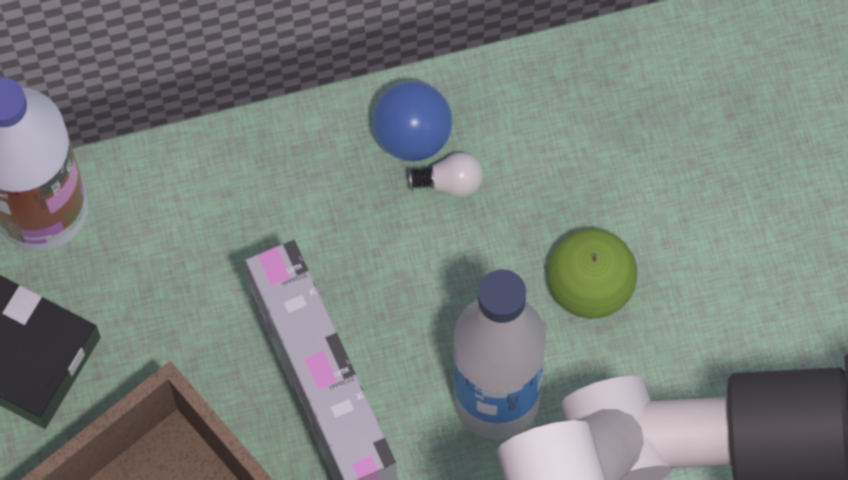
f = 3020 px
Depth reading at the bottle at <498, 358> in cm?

194 cm.

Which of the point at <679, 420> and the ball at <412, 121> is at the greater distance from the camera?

The ball at <412, 121>.

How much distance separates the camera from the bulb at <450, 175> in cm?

213 cm.

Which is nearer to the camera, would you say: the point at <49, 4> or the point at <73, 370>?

The point at <73, 370>.

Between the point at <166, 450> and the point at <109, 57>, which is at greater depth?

The point at <109, 57>.

